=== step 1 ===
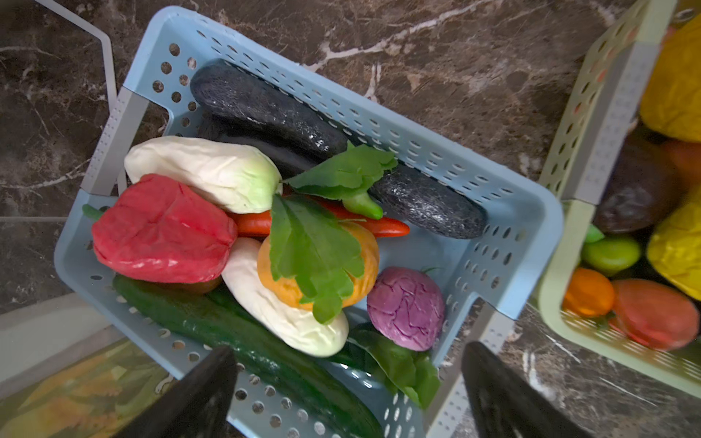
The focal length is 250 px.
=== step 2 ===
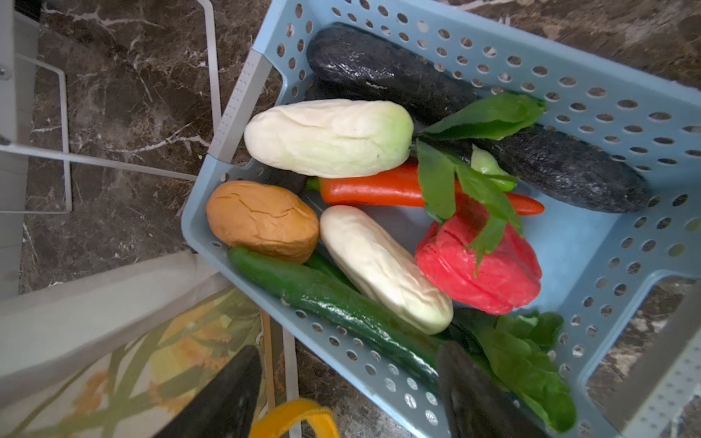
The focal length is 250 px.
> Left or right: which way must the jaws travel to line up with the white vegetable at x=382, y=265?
In this image, the white vegetable at x=382, y=265 sits on the gripper's right.
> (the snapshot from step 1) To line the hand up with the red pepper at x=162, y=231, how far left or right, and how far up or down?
Lining the jaws up with the red pepper at x=162, y=231 requires a translation of 11 cm left and 1 cm up.
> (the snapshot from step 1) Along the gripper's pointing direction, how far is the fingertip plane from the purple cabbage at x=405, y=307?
The fingertips would draw level with the purple cabbage at x=405, y=307 after a forward move of 7 cm.
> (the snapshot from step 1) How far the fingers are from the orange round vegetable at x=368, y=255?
Distance from the claw tips to the orange round vegetable at x=368, y=255 is estimated at 8 cm.
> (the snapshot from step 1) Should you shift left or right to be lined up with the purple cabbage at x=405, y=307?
The purple cabbage at x=405, y=307 lies to the gripper's right.
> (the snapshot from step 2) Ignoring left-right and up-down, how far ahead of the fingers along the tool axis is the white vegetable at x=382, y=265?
Projected onto the approach axis, the distance from the fingertips to the white vegetable at x=382, y=265 comes to 9 cm.
